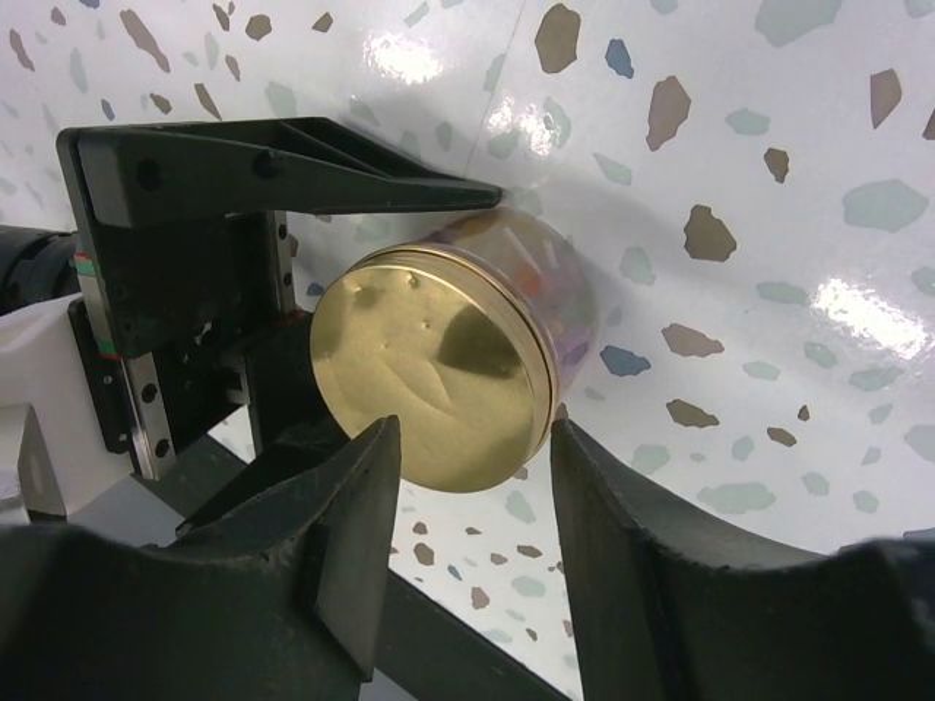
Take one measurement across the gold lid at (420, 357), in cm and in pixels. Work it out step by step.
Real size ≈ 7.8 cm
Opposite edges: (343, 276), (521, 464)
Size in pixels = sqrt((521 - 343)^2 + (464 - 276)^2) = 259 px
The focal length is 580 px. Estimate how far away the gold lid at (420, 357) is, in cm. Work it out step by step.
Depth = focal length * real size / size in pixels = 580 * 7.8 / 259 = 17.5 cm
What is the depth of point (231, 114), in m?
0.249
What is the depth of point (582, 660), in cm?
10.5
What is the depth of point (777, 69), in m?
0.155
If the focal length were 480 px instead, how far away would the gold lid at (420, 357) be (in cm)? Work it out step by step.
Depth = focal length * real size / size in pixels = 480 * 7.8 / 259 = 14.5 cm
